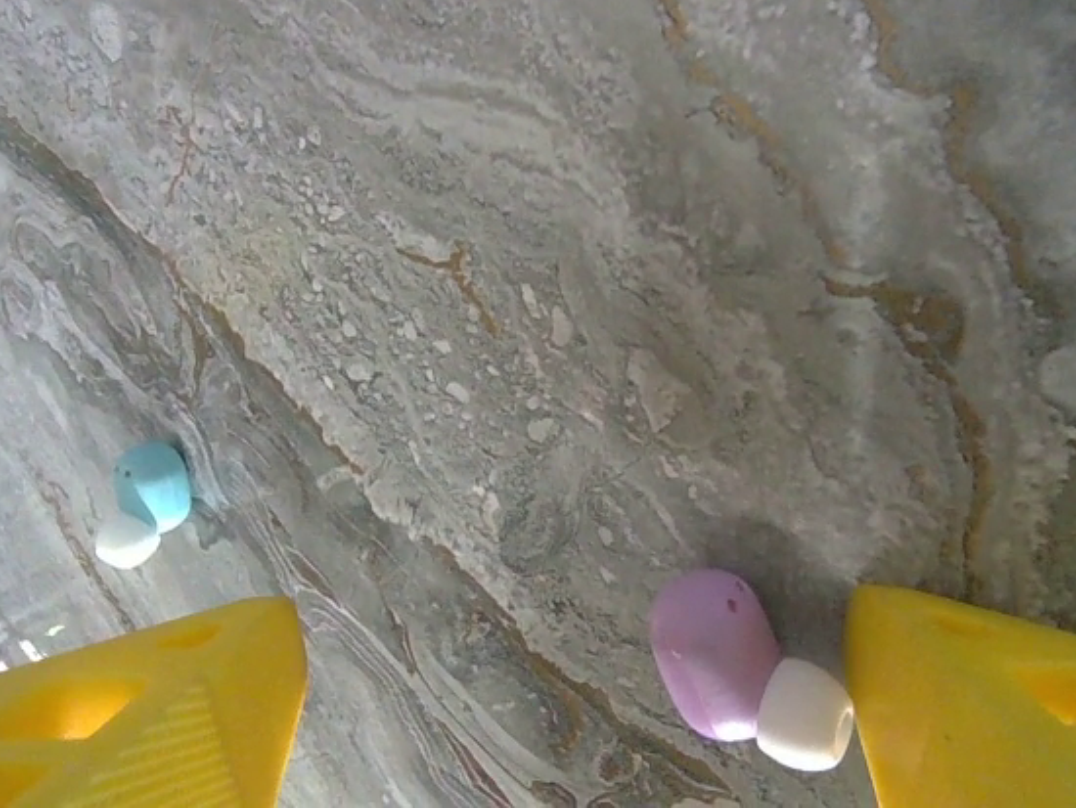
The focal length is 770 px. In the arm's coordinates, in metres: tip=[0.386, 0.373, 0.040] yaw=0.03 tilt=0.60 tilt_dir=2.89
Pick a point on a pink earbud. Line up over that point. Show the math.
Pink earbud: at (720, 652)
Going straight down, the gripper lands at: (649, 553)
Gap right in the image: about 0.016 m
Gap up in the image: about -0.002 m
Image right, in the arm's axes = (cos(yaw), sin(yaw)) = (cos(0.03), sin(0.03)) = (1.000, 0.030)
Image up, in the arm's axes = (-sin(yaw), cos(yaw)) = (-0.030, 1.000)
Move = gap right * image right + gap up * image up = 0.016 * (1.000, 0.030) + (-0.002) * (-0.030, 1.000) = (0.016, -0.002) m
Goal = tip + move = (0.386, 0.373) + (0.016, -0.002) = (0.402, 0.371) m
Length of the move = sqrt(0.016^2 + (-0.002)^2) = 0.016 m
Lined up before the move (within 0.02 m)? 0.016 < 0.02, so yes
